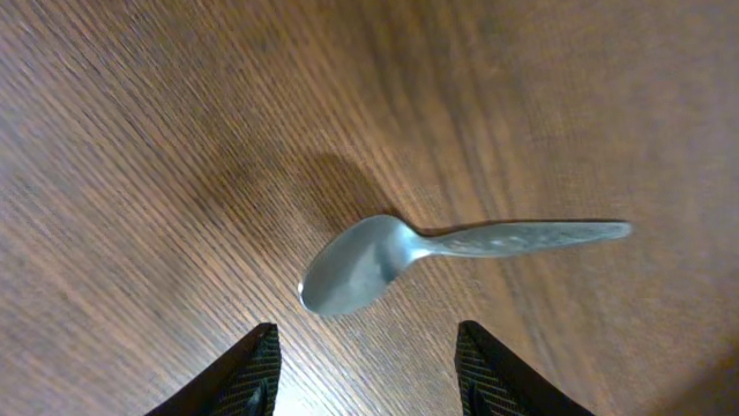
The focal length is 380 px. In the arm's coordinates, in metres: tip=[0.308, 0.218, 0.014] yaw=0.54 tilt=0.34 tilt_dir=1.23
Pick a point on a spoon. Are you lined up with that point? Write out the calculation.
Spoon: at (378, 247)
Going straight down, the gripper lands at: (346, 293)
Error right in the picture ≈ 0.011 m
Error up in the picture ≈ 0.014 m
Picture right, in the arm's axes = (cos(yaw), sin(yaw)) = (cos(0.54), sin(0.54)) = (0.858, 0.514)
Picture up, in the arm's axes = (-sin(yaw), cos(yaw)) = (-0.514, 0.858)
Move = error right × picture right + error up × picture up = 0.011 × (0.858, 0.514) + 0.014 × (-0.514, 0.858) = (0.002, 0.018) m
Target = tip + move = (0.308, 0.218) + (0.002, 0.018) = (0.310, 0.236) m
Distance to move = √(0.002² + 0.018²) = 0.018 m
Lined up (within 0.02 m)? 0.018 < 0.02, so yes
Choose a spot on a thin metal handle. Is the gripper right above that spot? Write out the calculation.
Thin metal handle: at (501, 240)
Going straight down, the gripper lands at: (346, 293)
Error right in the picture ≈ 0.057 m
Error up in the picture ≈ 0.012 m
Picture right, in the arm's axes = (cos(yaw), sin(yaw)) = (cos(0.54), sin(0.54)) = (0.858, 0.514)
Picture up, in the arm's axes = (-sin(yaw), cos(yaw)) = (-0.514, 0.858)
Move = error right × picture right + error up × picture up = 0.057 × (0.858, 0.514) + 0.012 × (-0.514, 0.858) = (0.043, 0.040) m
Target = tip + move = (0.308, 0.218) + (0.043, 0.040) = (0.351, 0.258) m
Distance to move = √(0.043² + 0.040²) = 0.059 m
Lined up (within 0.02 m)? 0.059 ≥ 0.02, so no
